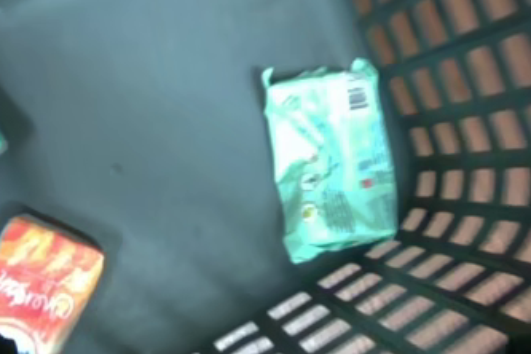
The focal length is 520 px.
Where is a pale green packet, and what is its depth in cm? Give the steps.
Position in the image: (322, 106)
Edge pixels: (318, 69), (345, 248)
Span in pixels = sqrt((345 - 318)^2 + (248 - 69)^2) = 181 px
Real span ≈ 11.0 cm
Distance from the camera = focal length * real span / span in pixels = 520 * 11.0 / 181 = 31.6 cm
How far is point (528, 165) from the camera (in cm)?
26.3
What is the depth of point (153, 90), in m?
0.31
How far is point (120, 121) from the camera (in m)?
0.30
